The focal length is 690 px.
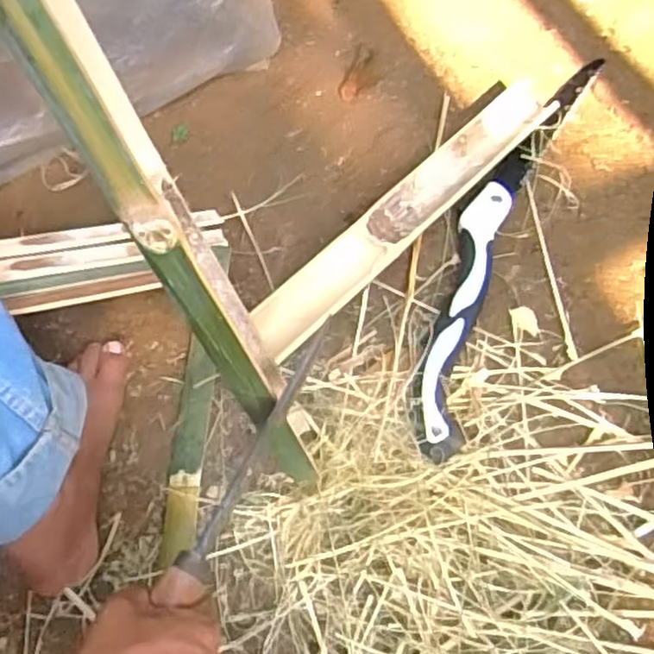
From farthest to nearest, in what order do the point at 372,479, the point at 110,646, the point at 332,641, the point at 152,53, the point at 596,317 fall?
the point at 152,53 → the point at 596,317 → the point at 372,479 → the point at 332,641 → the point at 110,646

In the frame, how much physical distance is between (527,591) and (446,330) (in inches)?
9.72

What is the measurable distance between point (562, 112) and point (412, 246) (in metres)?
0.292

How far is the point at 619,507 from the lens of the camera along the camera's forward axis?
0.622 m

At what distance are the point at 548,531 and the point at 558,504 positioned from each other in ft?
0.092

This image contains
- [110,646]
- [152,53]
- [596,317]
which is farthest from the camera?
[152,53]

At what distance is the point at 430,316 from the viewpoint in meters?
0.718

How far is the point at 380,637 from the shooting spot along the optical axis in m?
0.561

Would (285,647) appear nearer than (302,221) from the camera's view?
Yes

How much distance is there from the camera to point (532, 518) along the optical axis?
0.604 m

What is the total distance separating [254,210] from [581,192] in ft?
1.247

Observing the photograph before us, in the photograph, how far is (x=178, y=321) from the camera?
72.0 centimetres

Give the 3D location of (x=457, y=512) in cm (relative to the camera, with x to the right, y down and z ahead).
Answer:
(11.4, 16.3, 60.2)

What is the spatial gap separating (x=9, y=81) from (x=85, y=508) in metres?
0.436

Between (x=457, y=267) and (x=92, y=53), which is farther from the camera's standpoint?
(x=457, y=267)

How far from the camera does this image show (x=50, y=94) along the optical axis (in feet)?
1.152

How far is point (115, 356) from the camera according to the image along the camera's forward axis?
26.92 inches

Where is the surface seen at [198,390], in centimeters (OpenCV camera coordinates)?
(-12.3, 6.0, 65.6)

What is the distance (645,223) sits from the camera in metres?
0.775

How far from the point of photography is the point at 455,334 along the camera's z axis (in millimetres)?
684

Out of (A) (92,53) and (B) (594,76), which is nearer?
(A) (92,53)

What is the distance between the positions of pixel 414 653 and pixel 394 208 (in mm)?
455

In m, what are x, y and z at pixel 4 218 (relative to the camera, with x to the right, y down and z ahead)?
(-0.378, -0.127, 0.808)
